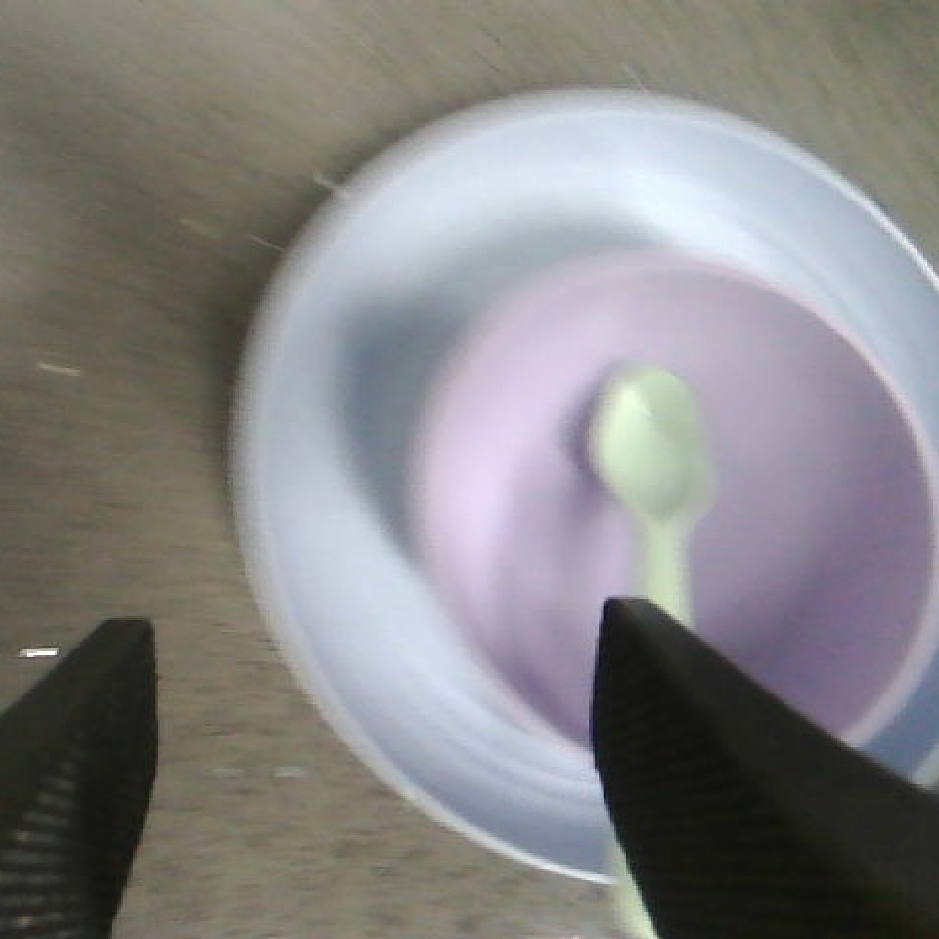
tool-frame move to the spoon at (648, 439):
Right: 86 millimetres, down: 40 millimetres, forward: 170 millimetres.
